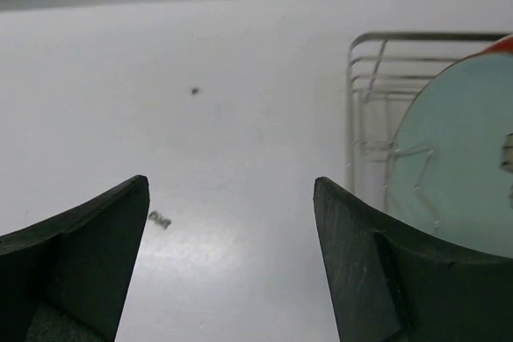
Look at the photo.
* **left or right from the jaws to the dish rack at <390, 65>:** right
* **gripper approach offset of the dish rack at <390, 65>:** 264 mm
